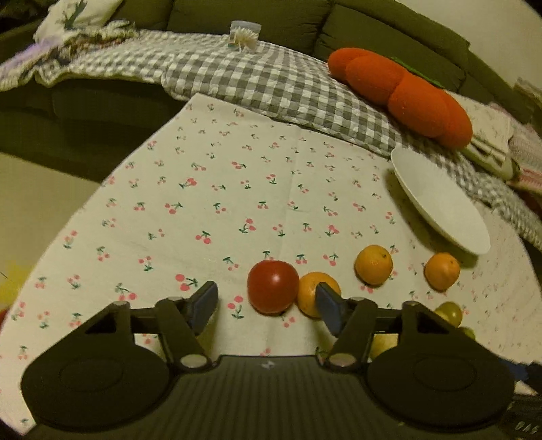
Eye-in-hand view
At the same distance, could all of the orange cushion at <373, 75> be captured in a frame sized to just contain the blemished orange at <373, 265>? Return JSON. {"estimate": "no"}
Is the orange cushion at <373, 75> more likely than the red tomato at <271, 281> to fit entirely within the robot hand? Return JSON. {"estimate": "no"}
Which side of the red tomato at <271, 281>, left or right in the camera view, faces away from the blemished orange at <373, 265>? Return JSON. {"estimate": "left"}
If the gripper is at the image centre, which way, left or right, must it move in the image to reach the orange cushion at <373, 75>? Return JSON. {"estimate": "right"}
